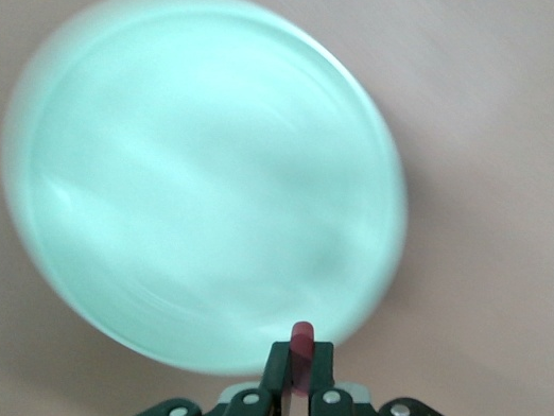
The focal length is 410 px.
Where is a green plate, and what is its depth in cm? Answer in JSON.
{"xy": [196, 174], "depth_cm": 22.3}
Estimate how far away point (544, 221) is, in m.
0.231
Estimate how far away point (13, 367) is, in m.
0.275
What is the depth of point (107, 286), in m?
0.235
